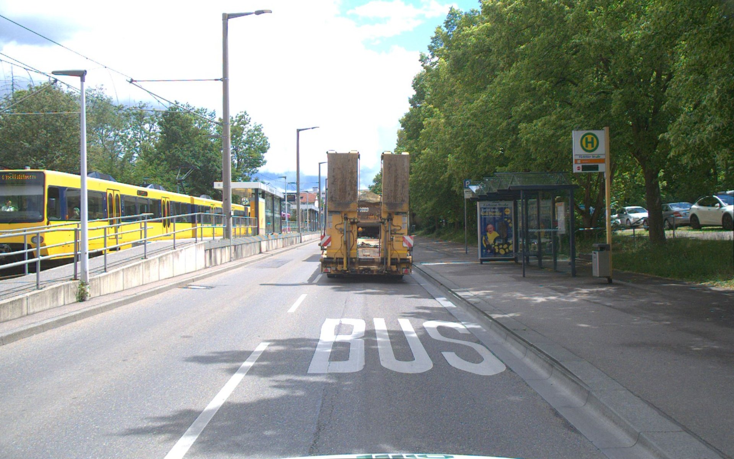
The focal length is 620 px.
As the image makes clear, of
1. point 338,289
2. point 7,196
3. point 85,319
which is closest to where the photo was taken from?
point 85,319

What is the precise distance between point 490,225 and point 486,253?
0.97 meters

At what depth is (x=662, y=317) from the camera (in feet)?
29.4

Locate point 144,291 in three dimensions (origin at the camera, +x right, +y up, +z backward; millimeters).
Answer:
(-4974, -1354, -13441)

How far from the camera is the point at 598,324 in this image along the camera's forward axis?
334 inches

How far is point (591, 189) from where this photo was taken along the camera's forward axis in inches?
1079

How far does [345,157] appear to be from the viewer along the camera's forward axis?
53.8ft

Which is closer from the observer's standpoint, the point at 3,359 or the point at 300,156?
the point at 3,359

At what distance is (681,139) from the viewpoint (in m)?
7.49

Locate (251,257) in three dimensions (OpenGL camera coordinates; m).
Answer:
(-5.46, -1.37, -27.81)

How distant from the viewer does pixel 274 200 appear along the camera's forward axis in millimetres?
37921

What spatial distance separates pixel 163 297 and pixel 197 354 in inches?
247

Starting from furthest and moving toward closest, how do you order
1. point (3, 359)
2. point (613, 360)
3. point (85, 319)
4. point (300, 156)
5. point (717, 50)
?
point (300, 156)
point (85, 319)
point (717, 50)
point (3, 359)
point (613, 360)

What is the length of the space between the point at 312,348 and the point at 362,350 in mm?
642

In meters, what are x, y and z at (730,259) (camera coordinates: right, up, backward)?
(8.93, -0.79, -15.40)

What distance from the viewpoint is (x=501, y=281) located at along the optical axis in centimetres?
1530

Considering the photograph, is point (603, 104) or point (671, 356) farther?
point (603, 104)

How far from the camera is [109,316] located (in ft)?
34.4

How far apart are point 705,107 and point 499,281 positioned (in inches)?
318

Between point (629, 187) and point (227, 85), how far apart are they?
19317mm

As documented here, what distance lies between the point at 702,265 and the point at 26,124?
1470 inches

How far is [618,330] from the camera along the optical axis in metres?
7.98
